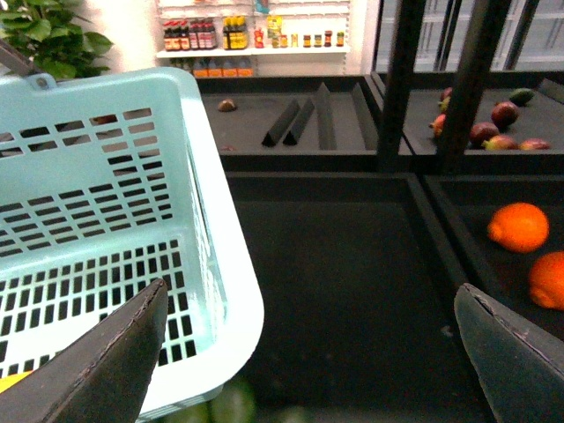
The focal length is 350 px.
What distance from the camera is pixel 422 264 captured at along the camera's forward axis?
2.199 ft

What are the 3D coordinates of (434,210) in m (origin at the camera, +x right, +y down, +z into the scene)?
(0.322, -0.012, 0.740)

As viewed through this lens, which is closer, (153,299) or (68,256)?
(153,299)

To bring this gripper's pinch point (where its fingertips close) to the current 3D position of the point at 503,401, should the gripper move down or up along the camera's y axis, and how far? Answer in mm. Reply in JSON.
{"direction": "down", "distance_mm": 21}

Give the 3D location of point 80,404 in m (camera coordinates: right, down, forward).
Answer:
(-0.037, 0.035, 0.064)

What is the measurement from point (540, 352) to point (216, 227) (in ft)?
0.536

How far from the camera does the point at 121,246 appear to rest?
0.411m

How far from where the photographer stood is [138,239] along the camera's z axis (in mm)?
415

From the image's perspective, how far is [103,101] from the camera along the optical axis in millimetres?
309

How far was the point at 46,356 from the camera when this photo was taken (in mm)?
337

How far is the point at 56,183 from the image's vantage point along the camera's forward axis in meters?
0.343

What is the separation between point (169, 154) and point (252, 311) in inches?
9.34

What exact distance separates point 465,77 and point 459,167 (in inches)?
8.22

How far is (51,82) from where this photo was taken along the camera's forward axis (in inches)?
11.46

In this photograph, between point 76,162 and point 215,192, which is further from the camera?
point 76,162

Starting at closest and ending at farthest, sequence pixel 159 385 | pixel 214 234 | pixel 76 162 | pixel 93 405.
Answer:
pixel 93 405
pixel 159 385
pixel 214 234
pixel 76 162

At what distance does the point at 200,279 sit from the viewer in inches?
14.92

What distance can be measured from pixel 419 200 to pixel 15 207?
0.693 m

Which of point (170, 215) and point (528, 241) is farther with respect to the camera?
point (528, 241)

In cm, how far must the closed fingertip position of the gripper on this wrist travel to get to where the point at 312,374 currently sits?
42.8

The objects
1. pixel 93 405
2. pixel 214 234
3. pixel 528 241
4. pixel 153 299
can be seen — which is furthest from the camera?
pixel 528 241

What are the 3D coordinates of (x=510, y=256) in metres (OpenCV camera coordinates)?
(0.441, 0.078, 0.672)

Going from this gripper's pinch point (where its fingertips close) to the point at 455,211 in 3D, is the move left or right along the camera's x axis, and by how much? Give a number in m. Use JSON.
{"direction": "right", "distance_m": 0.344}

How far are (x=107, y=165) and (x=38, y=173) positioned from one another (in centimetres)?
6.3

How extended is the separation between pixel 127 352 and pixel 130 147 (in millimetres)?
296

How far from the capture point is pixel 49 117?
30.4cm

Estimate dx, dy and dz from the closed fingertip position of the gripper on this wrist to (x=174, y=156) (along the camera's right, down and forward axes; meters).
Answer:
(-0.118, -0.083, 0.257)
